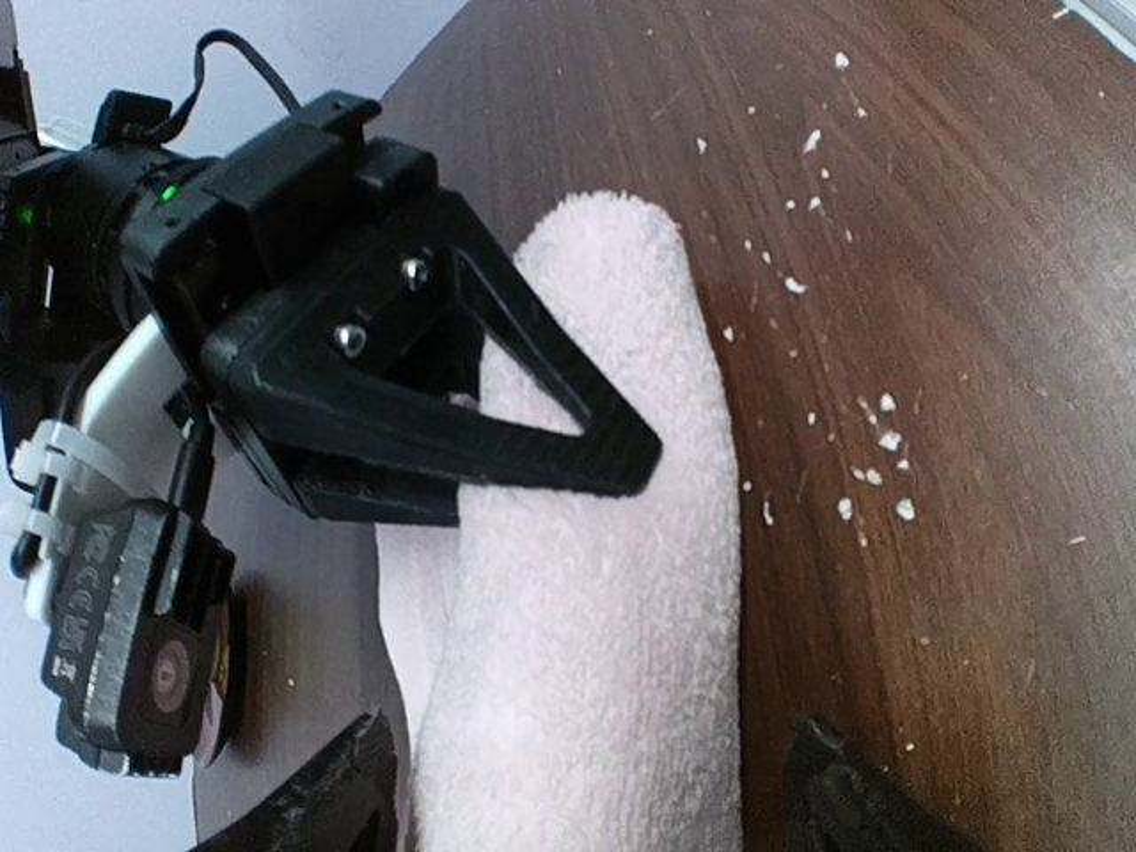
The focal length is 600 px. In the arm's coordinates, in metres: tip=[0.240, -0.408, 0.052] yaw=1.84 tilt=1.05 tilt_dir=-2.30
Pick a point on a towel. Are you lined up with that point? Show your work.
Towel: at (561, 631)
Going straight down, the gripper lands at: (590, 753)
Gap right in the picture ≈ 0.003 m
Gap up in the picture ≈ 0.021 m
Picture right, in the arm's axes = (cos(yaw), sin(yaw)) = (cos(1.84), sin(1.84)) = (-0.266, 0.964)
Picture up, in the arm's axes = (-sin(yaw), cos(yaw)) = (-0.964, -0.266)
Move = gap right × picture right + gap up × picture up = 0.003 × (-0.266, 0.964) + 0.021 × (-0.964, -0.266) = (-0.021, -0.003) m
Target = tip + move = (0.240, -0.408) + (-0.021, -0.003) = (0.219, -0.411) m
Length of the move = √((-0.021)² + (-0.003)²) = 0.021 m
Lined up (within 0.02 m)? 0.021 ≥ 0.02, so no
